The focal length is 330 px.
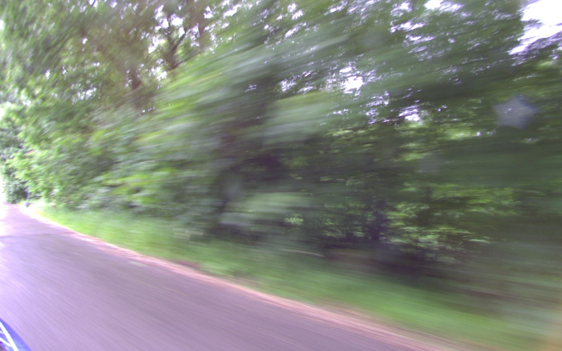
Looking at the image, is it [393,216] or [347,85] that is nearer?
[347,85]

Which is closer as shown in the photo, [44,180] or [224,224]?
[224,224]

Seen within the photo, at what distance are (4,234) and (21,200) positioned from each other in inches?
448

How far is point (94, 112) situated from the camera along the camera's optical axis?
37.9ft

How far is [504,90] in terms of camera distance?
3592 mm

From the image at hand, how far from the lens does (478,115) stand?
13.7ft

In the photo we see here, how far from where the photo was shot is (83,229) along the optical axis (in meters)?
9.69

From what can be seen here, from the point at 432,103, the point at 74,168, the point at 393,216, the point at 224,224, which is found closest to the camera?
the point at 432,103

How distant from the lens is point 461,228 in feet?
29.1

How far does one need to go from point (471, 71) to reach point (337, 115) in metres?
1.24

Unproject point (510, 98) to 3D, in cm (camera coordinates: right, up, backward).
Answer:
(221, 73, -326)

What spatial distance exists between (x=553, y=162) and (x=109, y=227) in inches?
379

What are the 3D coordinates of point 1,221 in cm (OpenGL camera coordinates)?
(-1135, -181, -1284)

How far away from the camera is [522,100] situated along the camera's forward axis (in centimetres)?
344

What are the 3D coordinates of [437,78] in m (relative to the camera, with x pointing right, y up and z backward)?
(1.29, 0.78, -2.75)

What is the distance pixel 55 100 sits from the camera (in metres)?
13.4

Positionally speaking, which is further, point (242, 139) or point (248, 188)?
point (248, 188)

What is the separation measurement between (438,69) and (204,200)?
15.0ft

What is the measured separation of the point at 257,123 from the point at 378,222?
217cm

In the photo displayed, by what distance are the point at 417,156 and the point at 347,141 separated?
44.4 inches

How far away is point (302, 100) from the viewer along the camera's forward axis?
406 cm

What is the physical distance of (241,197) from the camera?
6.00 meters

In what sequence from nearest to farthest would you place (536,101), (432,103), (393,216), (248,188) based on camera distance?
1. (432,103)
2. (536,101)
3. (393,216)
4. (248,188)
